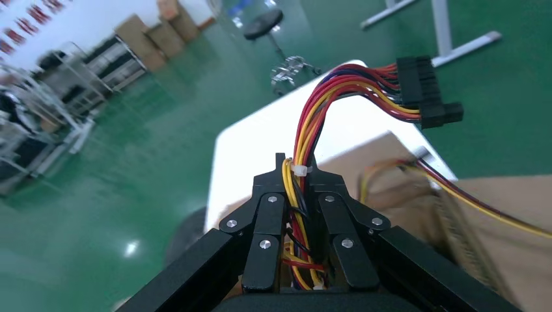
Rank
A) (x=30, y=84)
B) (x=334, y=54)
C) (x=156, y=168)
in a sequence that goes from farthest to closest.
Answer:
1. (x=30, y=84)
2. (x=156, y=168)
3. (x=334, y=54)

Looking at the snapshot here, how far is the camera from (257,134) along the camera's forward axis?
939mm

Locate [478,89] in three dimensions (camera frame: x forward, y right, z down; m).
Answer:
(1.417, 1.018, -0.355)

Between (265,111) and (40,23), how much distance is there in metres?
6.050

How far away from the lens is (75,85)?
5.504 metres

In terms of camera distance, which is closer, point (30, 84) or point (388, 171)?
point (388, 171)

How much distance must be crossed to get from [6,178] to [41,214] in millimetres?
1895

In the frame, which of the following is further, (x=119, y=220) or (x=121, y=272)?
(x=119, y=220)

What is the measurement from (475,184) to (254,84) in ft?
9.701

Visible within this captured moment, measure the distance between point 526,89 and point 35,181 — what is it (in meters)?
5.678

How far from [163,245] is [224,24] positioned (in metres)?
4.586

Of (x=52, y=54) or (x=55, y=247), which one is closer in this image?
(x=55, y=247)

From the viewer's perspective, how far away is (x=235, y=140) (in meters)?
0.989

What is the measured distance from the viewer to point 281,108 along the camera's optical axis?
964 millimetres

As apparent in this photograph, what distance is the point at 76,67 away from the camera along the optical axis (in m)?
5.371

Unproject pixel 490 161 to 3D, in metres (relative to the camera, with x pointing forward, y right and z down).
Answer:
(1.159, 0.884, 0.008)

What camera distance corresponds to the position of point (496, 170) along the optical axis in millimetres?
1128

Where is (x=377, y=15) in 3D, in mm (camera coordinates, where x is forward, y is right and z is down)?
(2429, 870, -1248)

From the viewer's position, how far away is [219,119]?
289.4 centimetres

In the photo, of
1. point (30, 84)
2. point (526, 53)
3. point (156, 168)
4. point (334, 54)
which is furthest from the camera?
point (30, 84)

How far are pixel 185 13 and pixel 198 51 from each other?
1161mm

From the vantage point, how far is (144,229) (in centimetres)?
227.8

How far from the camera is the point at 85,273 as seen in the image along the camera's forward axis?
7.268 feet
